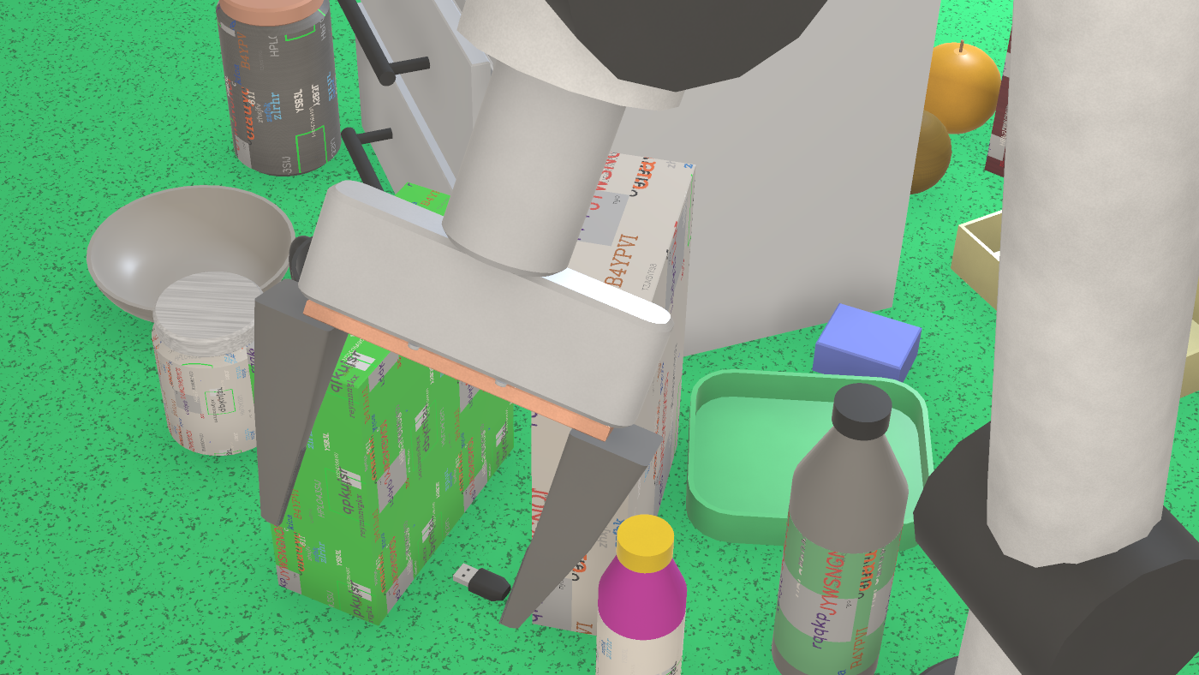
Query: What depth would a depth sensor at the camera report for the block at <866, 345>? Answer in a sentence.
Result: The range from the camera to the block at <866, 345> is 127.0 cm.
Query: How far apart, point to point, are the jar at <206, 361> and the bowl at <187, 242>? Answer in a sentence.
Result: The vector from the jar at <206, 361> to the bowl at <187, 242> has a length of 23.5 cm.
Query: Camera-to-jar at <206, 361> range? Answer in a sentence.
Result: The distance between the lens and the jar at <206, 361> is 115.8 cm.
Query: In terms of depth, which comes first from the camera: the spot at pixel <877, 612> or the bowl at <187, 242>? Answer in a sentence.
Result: Checking the spot at pixel <877, 612> against the bowl at <187, 242>, the one with less depth is the spot at pixel <877, 612>.
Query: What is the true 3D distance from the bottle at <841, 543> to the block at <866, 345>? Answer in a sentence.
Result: The 3D distance between the bottle at <841, 543> and the block at <866, 345> comes to 29.8 cm.
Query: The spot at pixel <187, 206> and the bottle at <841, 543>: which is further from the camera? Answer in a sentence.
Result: Between the bottle at <841, 543> and the spot at pixel <187, 206>, the one that lies farther from the camera is the spot at pixel <187, 206>.
